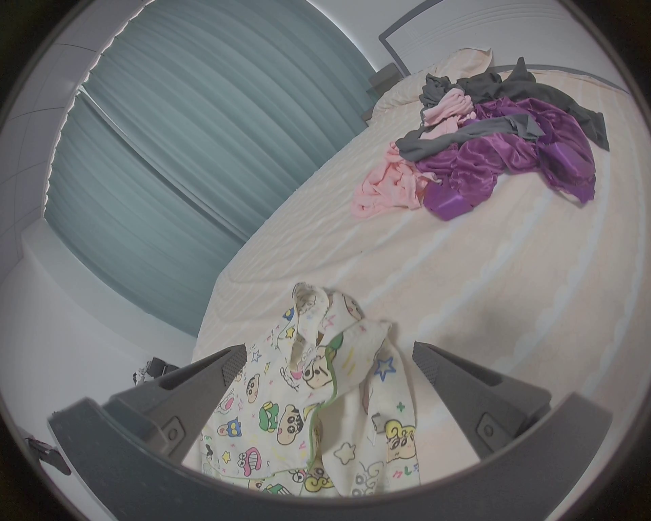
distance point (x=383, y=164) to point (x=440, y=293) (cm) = 33
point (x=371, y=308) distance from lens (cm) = 22
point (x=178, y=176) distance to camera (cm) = 101
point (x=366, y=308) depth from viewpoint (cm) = 22
